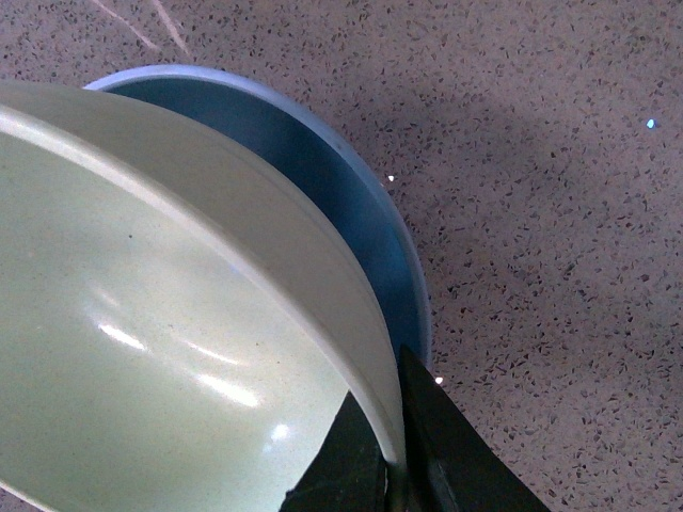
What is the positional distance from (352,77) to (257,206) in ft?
0.432

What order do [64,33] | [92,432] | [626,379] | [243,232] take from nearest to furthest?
[243,232] < [92,432] < [626,379] < [64,33]

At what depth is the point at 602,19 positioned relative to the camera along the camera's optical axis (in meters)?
0.174

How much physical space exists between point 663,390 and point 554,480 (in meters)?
0.056

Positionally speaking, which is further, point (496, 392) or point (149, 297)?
point (496, 392)

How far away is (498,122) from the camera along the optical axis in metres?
0.175

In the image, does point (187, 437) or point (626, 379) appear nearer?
point (187, 437)

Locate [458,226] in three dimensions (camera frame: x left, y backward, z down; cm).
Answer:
(-4.8, -17.5, -1.4)

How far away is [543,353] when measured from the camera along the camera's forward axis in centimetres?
17.2

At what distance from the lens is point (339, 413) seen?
0.249ft

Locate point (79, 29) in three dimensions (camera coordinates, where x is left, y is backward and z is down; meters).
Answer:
(0.120, -0.193, -0.106)

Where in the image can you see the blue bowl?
[352, 204]

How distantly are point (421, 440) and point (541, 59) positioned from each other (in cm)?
16.9

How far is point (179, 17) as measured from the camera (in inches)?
7.43

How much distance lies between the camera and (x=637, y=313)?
0.169m

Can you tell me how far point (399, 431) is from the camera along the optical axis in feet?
0.238

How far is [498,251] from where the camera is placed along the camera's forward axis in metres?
0.174

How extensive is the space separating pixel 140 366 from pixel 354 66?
0.145 meters
